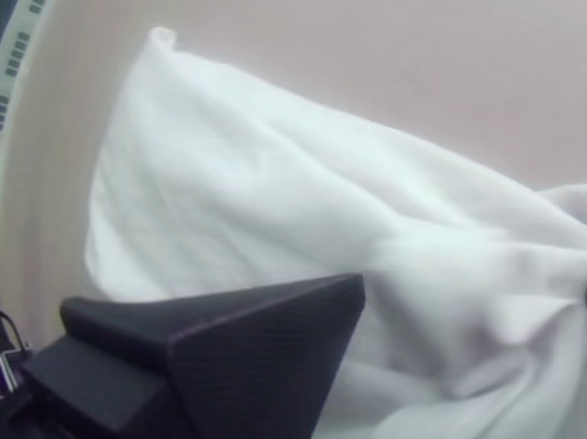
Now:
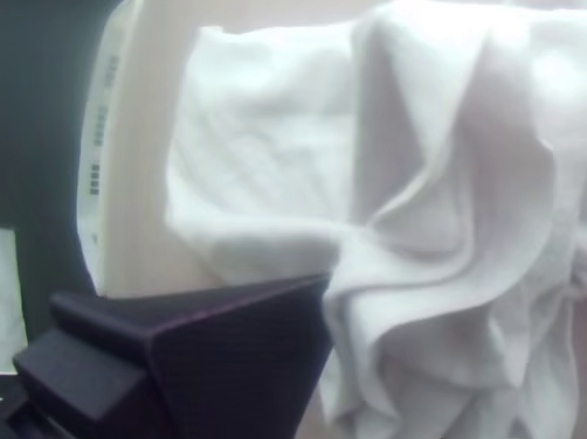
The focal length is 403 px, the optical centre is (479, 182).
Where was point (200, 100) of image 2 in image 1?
[146, 155]
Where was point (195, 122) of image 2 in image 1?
[135, 173]
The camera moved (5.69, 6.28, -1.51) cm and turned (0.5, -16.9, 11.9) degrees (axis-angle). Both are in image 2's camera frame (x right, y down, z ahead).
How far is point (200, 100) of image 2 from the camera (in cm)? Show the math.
In image 1: (146, 155)
Lens distortion: too large to triangulate
Depth by eye: about 19.5 cm
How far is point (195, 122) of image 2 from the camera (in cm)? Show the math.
In image 1: (135, 173)
Lens distortion: too large to triangulate
Depth by eye: about 19.8 cm
